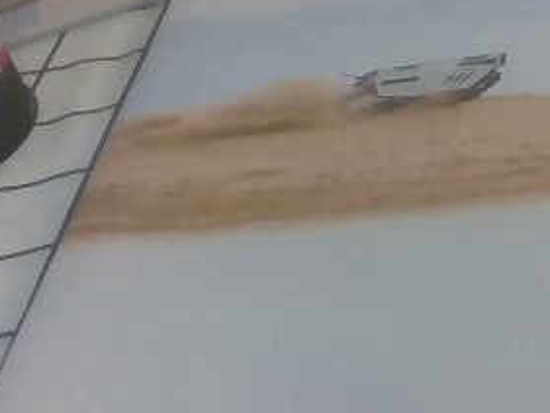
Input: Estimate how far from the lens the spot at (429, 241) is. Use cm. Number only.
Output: 34.0
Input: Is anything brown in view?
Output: Yes, there is a broad sandy-brown band across the upper part.
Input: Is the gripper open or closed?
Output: Can't tell from this view.
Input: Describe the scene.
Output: A pale surface fills most of the view, with what looks like a picture of an angular grey vehicle kicking up dust on sandy ground. Along the left are dark lines forming a grid or rack-like pattern. A dark rounded object with a bit of red pokes in at the left edge.
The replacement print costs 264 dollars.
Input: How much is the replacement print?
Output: The replacement print costs 264 dollars.
